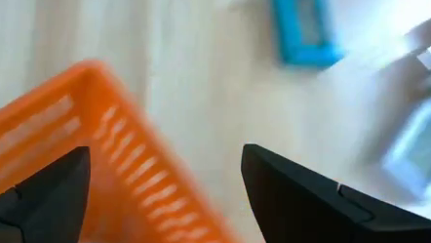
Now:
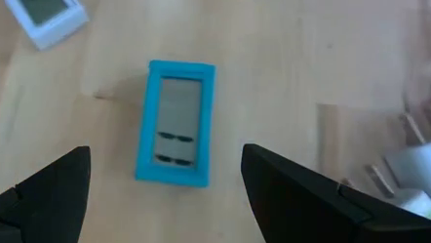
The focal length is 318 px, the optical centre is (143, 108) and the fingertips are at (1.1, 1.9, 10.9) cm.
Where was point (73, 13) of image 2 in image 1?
out of view
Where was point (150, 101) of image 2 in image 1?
[285, 7]
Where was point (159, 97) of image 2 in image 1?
[293, 3]
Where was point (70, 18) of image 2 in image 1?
out of view
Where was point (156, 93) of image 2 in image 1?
[290, 0]
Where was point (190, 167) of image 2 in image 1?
[324, 49]
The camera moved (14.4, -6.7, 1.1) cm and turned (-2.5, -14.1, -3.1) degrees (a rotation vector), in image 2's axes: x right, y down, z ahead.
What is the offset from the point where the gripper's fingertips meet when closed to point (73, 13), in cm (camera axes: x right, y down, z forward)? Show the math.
Match in image 1: out of view, so can't triangulate
Estimated depth ≈ 18.1 cm
Right of the camera = (x - centre x) · depth / focal length = (73 - 143) · 18.1 / 318 = -4.0 cm
Down from the camera = (y - centre y) · depth / focal length = (13 - 108) · 18.1 / 318 = -5.4 cm
Offset = (right, down, depth) - fingertips = (-4.0, -5.4, 18.1) - (1.1, 1.9, 10.9) = (-5.1, -7.3, 7.2) cm
Is that point where the fingertips would close? no
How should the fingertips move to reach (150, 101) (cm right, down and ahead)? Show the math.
Match in image 1: (285, 7)
Lens distortion: small
Without the rotation = (285, 7) rotated by (2.5, 14.1, 3.1) degrees = (404, -15)
Disparity in x = 404 - 150 = 254 px
Pixels from centre = 404 - 143 = 261 px
Depth = (focal length · move right - pixels from centre · move ahead) / disparity = (318 · 14.4 - 261 · 1.1) / 254 = (4579.2 - 287.1) / 254 = 4292.1 / 254 = 16.9 cm
Right of the camera = (x - centre x) · depth / focal length = (150 - 143) · 16.9 / 318 = 0.4 cm
Down from the camera = (y - centre y) · depth / focal length = (101 - 108) · 16.9 / 318 = -0.4 cm
Offset = (right, down, depth) - fingertips = (0.4, -0.4, 16.9) - (1.1, 1.9, 10.9) = (-0.7, -2.3, 6.0) cm
Is that point where the fingertips would close? no
